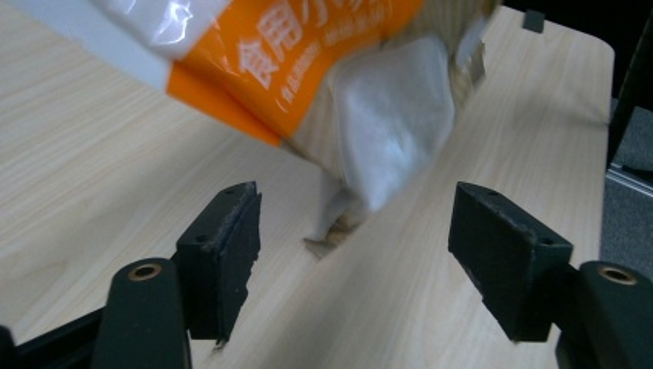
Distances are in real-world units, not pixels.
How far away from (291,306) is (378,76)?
109 millimetres

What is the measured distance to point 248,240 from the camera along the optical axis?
3.57 inches

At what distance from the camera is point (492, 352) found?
0.497 ft

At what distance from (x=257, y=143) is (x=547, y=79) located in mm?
264

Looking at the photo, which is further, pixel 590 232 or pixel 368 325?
pixel 590 232

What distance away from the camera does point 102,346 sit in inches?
1.90

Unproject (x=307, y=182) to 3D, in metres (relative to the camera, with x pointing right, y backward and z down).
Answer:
(-0.011, -0.201, -0.001)

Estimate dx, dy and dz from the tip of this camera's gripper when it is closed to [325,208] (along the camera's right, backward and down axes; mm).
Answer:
(-10, -72, 7)

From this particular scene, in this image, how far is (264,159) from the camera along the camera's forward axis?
208 mm

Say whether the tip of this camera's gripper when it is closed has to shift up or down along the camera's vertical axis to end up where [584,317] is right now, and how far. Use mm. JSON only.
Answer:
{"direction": "down", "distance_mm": 17}

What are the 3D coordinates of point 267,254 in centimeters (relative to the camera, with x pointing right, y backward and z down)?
(-3.0, -17.1, 3.6)

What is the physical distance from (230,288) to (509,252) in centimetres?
6.3

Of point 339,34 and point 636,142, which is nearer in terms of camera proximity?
point 339,34

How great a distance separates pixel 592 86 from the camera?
296 millimetres

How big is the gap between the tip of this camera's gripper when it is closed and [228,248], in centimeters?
5.1

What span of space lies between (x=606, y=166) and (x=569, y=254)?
0.830ft

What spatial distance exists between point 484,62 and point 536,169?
127 mm

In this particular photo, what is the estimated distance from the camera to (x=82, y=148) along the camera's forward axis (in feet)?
0.66

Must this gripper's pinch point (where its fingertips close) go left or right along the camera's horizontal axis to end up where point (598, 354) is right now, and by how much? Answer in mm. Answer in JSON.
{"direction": "right", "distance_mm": 33}

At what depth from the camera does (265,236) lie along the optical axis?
177 millimetres

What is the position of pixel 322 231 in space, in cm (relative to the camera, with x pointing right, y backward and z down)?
(-0.1, -18.1, 2.6)

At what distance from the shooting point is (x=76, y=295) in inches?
5.90

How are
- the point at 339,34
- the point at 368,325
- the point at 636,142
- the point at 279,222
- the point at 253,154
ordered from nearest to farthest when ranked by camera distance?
1. the point at 339,34
2. the point at 368,325
3. the point at 279,222
4. the point at 253,154
5. the point at 636,142

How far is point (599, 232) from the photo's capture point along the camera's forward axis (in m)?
0.20

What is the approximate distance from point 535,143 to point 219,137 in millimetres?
224

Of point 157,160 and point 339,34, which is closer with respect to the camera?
point 339,34

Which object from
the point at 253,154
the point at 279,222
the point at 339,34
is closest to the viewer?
the point at 339,34
